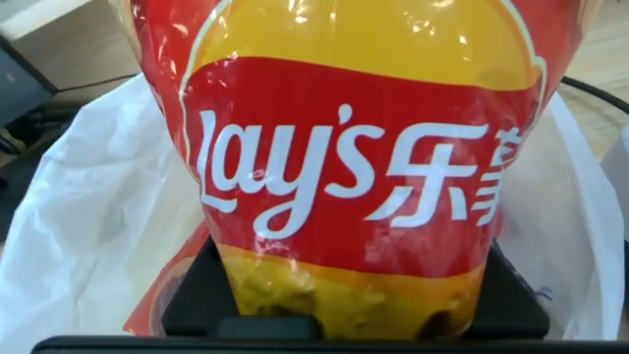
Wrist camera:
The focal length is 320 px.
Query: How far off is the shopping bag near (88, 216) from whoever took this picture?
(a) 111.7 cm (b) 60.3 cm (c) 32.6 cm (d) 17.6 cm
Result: d
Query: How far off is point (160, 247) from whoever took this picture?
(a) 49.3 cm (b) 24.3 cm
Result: b
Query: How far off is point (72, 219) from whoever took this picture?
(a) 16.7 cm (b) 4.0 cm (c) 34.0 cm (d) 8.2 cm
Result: a
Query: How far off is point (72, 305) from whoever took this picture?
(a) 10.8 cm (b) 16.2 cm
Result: b
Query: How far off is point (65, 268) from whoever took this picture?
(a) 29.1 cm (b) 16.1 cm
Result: b
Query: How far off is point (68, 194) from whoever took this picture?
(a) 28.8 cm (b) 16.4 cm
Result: b
